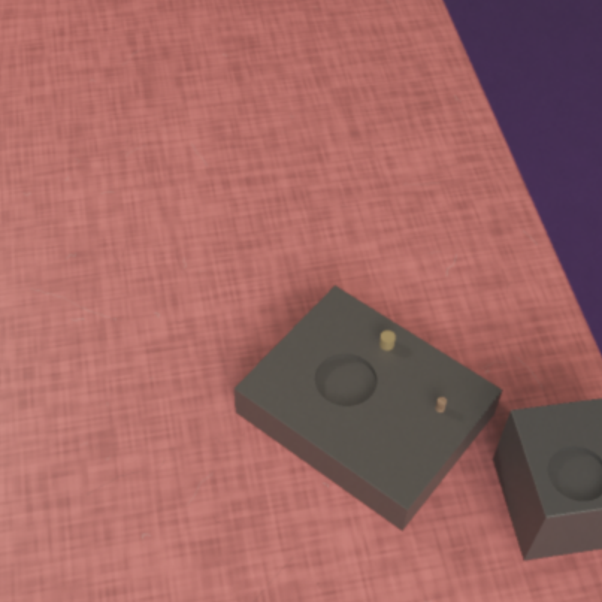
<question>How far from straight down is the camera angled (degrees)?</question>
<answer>About 37°.</answer>
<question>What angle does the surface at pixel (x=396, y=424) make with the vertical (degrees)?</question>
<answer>About 90°.</answer>
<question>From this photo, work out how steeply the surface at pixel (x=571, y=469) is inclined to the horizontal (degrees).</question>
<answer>About 0°.</answer>
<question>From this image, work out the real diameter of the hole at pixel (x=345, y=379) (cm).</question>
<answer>About 4 cm.</answer>
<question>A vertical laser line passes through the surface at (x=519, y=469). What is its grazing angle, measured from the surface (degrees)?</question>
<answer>About 0°.</answer>
